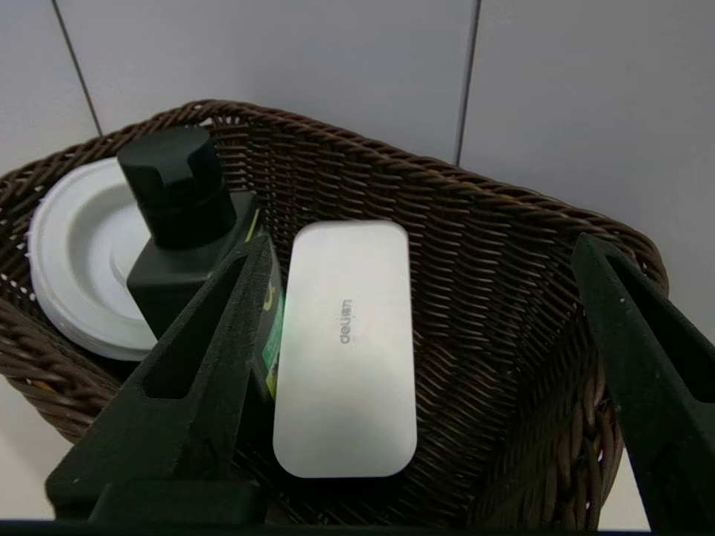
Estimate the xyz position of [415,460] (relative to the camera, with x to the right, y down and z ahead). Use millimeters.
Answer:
(29, 94, 234)

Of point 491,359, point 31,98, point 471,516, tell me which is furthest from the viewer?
point 31,98

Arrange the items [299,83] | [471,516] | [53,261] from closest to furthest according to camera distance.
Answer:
[471,516], [53,261], [299,83]

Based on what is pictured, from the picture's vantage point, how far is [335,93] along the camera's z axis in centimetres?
29.0

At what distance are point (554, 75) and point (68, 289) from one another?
9.52 inches

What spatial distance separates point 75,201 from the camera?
244 mm

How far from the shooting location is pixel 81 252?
24.7cm

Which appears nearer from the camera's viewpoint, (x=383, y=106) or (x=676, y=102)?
(x=676, y=102)

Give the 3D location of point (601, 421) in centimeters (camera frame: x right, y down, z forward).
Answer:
(7.3, 4.6, 14.0)

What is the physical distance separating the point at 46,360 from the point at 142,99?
1.084 ft

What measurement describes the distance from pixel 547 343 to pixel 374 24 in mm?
187

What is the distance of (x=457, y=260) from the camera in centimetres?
25.9

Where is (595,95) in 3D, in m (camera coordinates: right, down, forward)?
(0.100, -0.072, 0.197)

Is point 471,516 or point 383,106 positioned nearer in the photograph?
point 471,516

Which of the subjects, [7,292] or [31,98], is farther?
[31,98]

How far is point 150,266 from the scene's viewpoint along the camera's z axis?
17.2 cm

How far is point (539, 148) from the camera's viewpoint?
22.3 cm

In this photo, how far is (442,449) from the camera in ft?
0.78

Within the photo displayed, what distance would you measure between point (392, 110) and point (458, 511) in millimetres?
206

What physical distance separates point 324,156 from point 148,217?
137 mm

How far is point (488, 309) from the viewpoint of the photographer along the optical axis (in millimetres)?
261

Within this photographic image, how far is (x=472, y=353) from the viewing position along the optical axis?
27.7cm
